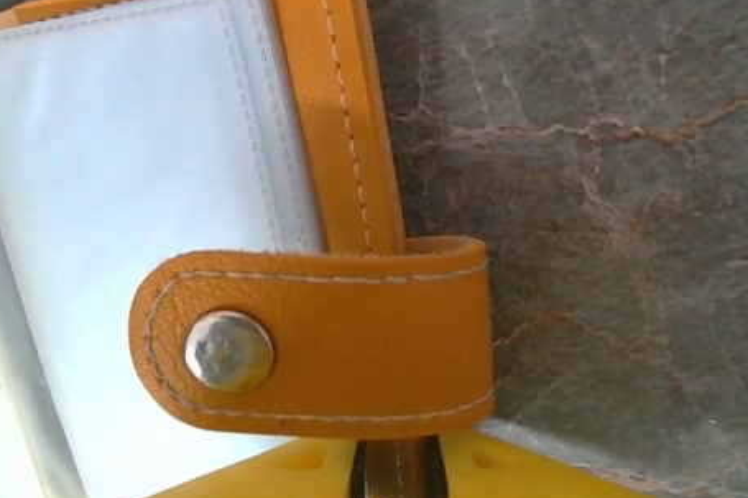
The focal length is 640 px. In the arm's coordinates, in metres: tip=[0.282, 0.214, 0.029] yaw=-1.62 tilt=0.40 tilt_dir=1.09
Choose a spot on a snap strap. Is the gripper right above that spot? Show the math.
Snap strap: at (346, 336)
Where the gripper would land: (402, 454)
Gap right in the picture ~ 0.001 m
Gap up in the picture ~ 0.028 m
Picture right, in the arm's axes = (cos(yaw), sin(yaw)) = (cos(-1.62), sin(-1.62)) = (-0.049, -0.999)
Picture up, in the arm's axes = (-sin(yaw), cos(yaw)) = (0.999, -0.049)
Move = gap right * picture right + gap up * picture up = 0.001 * (-0.049, -0.999) + 0.028 * (0.999, -0.049) = (0.028, -0.002) m
Target = tip + move = (0.282, 0.214) + (0.028, -0.002) = (0.310, 0.212) m
Distance to move = sqrt(0.028**2 + (-0.002)**2) = 0.028 m
Lined up (within 0.02 m)? 0.028 >= 0.02, so no
